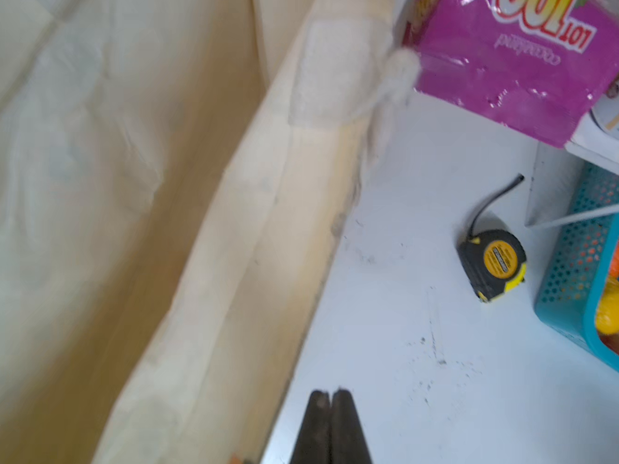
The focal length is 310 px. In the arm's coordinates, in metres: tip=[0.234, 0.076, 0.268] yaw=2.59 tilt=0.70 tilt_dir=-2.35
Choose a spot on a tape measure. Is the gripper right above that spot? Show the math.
Tape measure: pixel (491, 252)
Spot straight below the gripper: (283, 333)
Error right in the image ≈ 0.240 m
Error up in the image ≈ 0.084 m
Image right, in the arm's axes = (cos(yaw), sin(yaw)) = (cos(2.59), sin(2.59)) = (-0.852, 0.524)
Image up, in the arm's axes = (-sin(yaw), cos(yaw)) = (-0.524, -0.852)
Move = error right × image right + error up × image up = 0.240 × (-0.852, 0.524) + 0.084 × (-0.524, -0.852) = (-0.248, 0.054) m
New position = tip + move = (0.234, 0.076) + (-0.248, 0.054) = (-0.014, 0.130) m
Distance to move = √((-0.248)² + 0.054²) = 0.254 m
Lined up (within 0.02 m)? 0.254 ≥ 0.02, so no
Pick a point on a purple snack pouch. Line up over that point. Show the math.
Purple snack pouch: pixel (523, 51)
Spot straight below the gripper: (283, 333)
Error right in the image ≈ 0.132 m
Error up in the image ≈ 0.171 m
Image right, in the arm's axes = (cos(yaw), sin(yaw)) = (cos(2.59), sin(2.59)) = (-0.852, 0.524)
Image up, in the arm's axes = (-sin(yaw), cos(yaw)) = (-0.524, -0.852)
Move = error right × image right + error up × image up = 0.132 × (-0.852, 0.524) + 0.171 × (-0.524, -0.852) = (-0.202, -0.077) m
New position = tip + move = (0.234, 0.076) + (-0.202, -0.077) = (0.032, -0.001) m
Distance to move = √((-0.202)² + (-0.077)²) = 0.216 m
Lined up before the move (within 0.02 m)? 0.216 ≥ 0.02, so no
